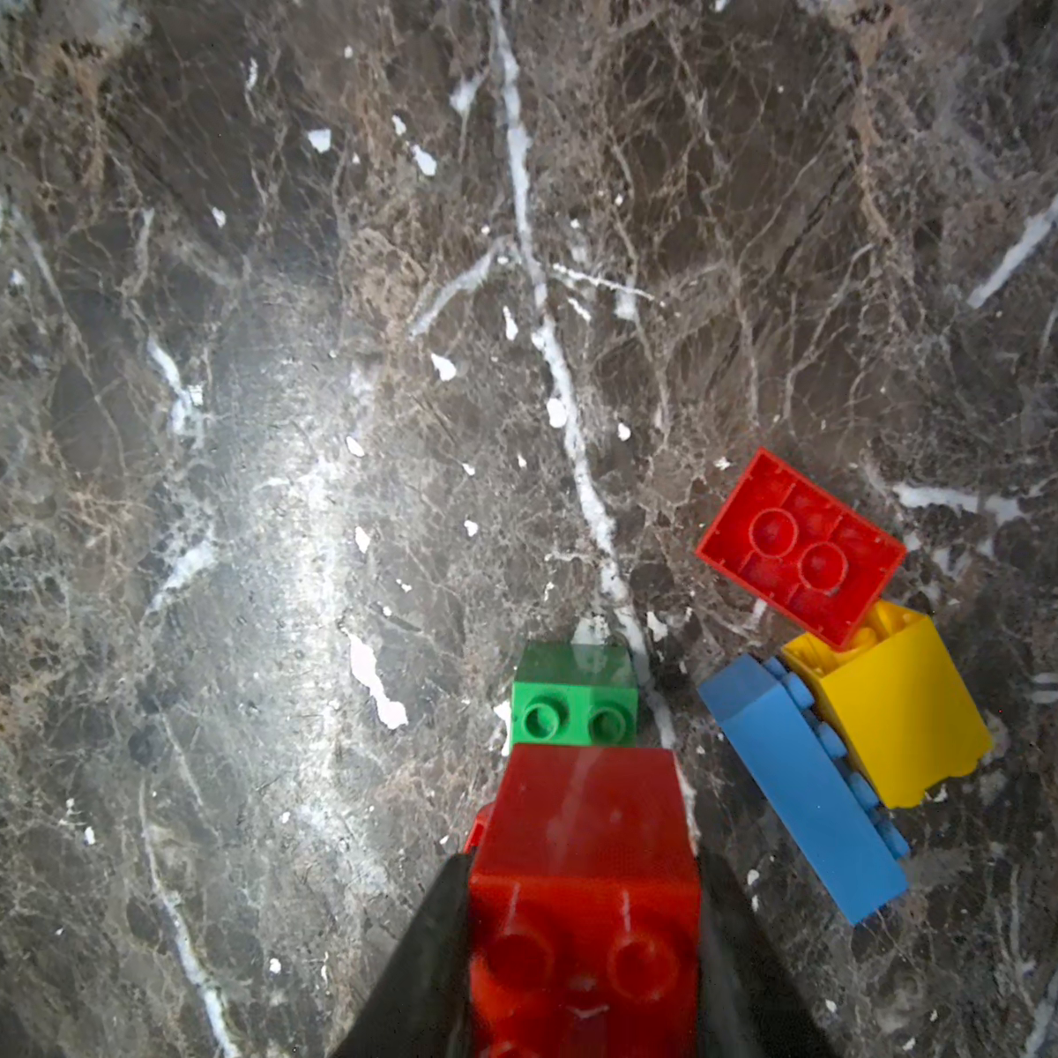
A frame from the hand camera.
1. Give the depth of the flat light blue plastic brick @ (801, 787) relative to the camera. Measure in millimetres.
About 156 mm
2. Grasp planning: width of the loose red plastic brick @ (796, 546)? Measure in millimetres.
About 32 mm
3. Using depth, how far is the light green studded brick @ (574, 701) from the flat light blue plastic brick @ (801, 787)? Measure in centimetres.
About 6.5 cm
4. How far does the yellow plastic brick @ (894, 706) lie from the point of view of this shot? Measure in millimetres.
About 153 mm
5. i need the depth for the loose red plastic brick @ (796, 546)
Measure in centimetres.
About 16.1 cm
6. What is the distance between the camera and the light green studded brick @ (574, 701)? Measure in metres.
About 0.147 m
